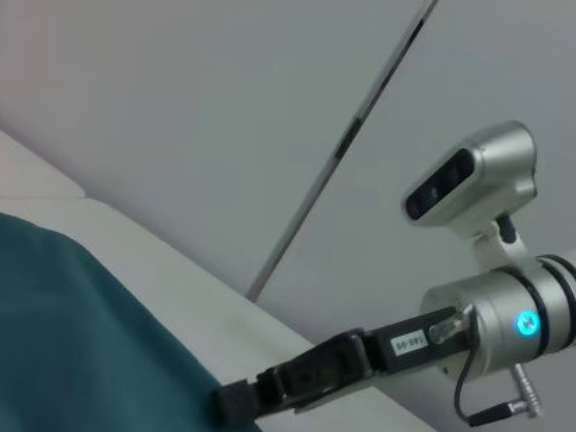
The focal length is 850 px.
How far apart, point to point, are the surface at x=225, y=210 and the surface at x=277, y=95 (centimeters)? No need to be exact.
12
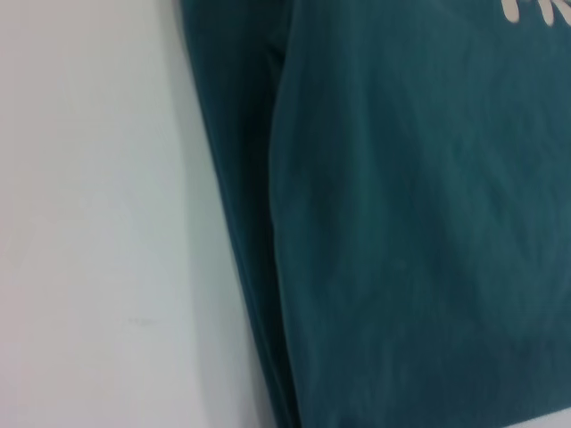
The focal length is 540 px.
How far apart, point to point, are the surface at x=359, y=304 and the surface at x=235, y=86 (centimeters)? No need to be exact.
11
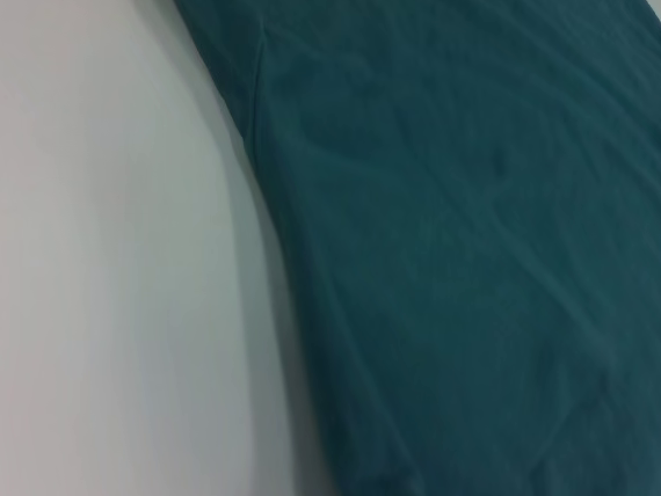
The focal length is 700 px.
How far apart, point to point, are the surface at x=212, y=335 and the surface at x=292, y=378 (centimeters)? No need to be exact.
3
